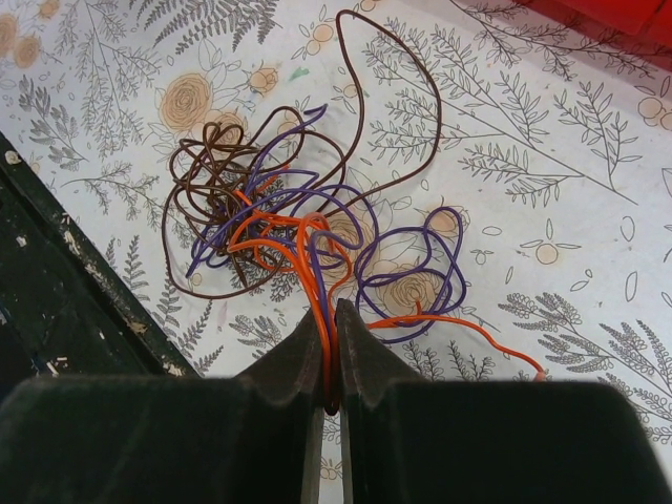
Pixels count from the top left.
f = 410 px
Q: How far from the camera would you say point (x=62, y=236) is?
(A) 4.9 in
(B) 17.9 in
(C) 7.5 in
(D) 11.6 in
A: D
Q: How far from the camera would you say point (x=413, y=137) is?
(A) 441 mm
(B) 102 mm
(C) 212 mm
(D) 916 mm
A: C
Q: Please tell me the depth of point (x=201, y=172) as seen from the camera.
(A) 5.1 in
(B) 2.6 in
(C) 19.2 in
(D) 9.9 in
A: D
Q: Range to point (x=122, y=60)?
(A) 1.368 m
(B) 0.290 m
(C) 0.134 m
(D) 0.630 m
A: B
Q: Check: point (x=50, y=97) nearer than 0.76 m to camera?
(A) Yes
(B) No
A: A
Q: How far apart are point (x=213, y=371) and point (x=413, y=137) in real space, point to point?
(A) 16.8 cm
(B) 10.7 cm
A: A
